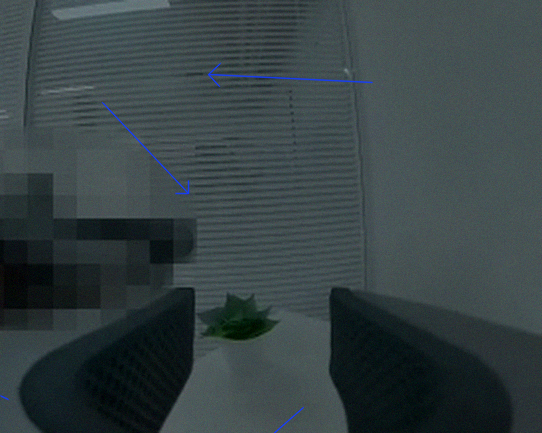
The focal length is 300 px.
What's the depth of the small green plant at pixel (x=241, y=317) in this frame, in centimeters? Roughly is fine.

Approx. 61 centimetres.

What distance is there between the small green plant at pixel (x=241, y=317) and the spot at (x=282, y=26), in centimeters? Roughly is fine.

Approx. 84 centimetres.

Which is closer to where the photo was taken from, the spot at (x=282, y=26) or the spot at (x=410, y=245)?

The spot at (x=282, y=26).

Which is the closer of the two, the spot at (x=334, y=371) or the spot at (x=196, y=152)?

The spot at (x=334, y=371).

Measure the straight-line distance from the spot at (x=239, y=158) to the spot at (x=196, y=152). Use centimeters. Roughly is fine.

Approx. 13 centimetres.

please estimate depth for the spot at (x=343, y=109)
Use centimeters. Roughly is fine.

Approx. 90 centimetres.

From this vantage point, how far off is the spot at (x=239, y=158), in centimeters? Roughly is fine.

Approx. 89 centimetres.

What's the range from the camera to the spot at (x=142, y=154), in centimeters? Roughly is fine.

Approx. 86 centimetres.

